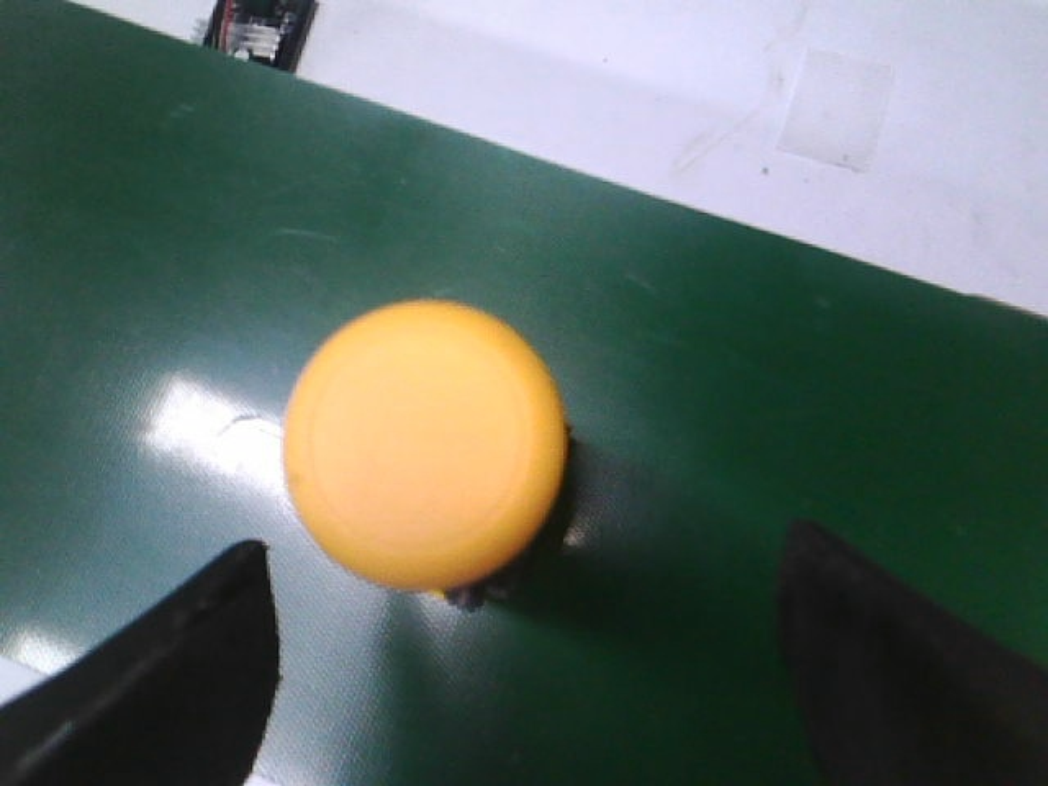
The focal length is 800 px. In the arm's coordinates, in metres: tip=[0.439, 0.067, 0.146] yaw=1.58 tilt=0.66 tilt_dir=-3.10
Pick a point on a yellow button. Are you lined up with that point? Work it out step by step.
Yellow button: at (428, 434)
Where the gripper would land if lowered vertically: (546, 605)
Gap right in the image ≈ -0.015 m
Gap up in the image ≈ 0.021 m
Image right, in the arm's axes = (cos(yaw), sin(yaw)) = (cos(1.58), sin(1.58)) = (-0.009, 1.000)
Image up, in the arm's axes = (-sin(yaw), cos(yaw)) = (-1.000, -0.009)
Move = gap right * image right + gap up * image up = -0.015 * (-0.009, 1.000) + 0.021 * (-1.000, -0.009) = (-0.021, -0.015) m
Target = tip + move = (0.439, 0.067) + (-0.021, -0.015) = (0.418, 0.052) m
Length of the move = sqrt((-0.021)^2 + (-0.015)^2) = 0.026 m
Lined up (within 0.02 m)? 0.026 >= 0.02, so no
